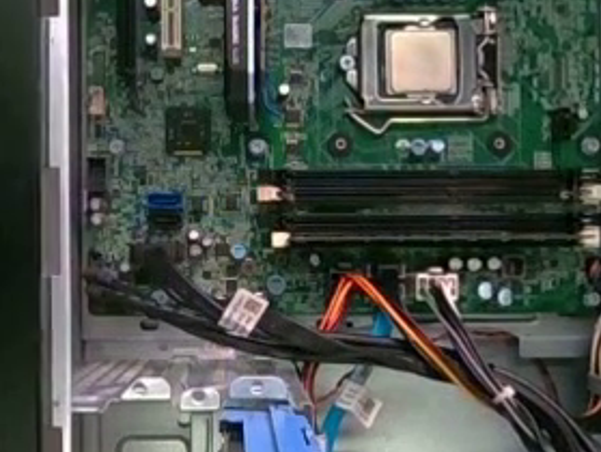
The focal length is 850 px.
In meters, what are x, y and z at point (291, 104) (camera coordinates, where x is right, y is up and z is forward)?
(-0.005, 0.057, 0.405)

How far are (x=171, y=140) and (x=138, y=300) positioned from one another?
0.087m

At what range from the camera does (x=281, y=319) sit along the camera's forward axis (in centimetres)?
32.9

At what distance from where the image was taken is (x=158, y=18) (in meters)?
0.397

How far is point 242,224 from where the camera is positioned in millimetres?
399

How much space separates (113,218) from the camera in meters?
0.394

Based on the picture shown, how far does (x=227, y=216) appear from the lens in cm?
39.9

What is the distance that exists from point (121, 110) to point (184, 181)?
0.044 m

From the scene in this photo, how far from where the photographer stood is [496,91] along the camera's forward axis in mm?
411

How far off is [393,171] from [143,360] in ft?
0.476

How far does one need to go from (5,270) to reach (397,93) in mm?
224

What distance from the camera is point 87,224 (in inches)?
15.41

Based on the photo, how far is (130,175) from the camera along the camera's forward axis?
1.299 ft

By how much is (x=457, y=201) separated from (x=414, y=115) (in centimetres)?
4.5

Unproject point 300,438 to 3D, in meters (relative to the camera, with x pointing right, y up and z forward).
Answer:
(0.000, -0.048, 0.190)

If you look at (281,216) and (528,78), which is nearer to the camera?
(281,216)

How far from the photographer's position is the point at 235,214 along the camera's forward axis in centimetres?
39.9

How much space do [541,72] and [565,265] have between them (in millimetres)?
92

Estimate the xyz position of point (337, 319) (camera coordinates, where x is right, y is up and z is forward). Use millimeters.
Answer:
(15, -40, 360)
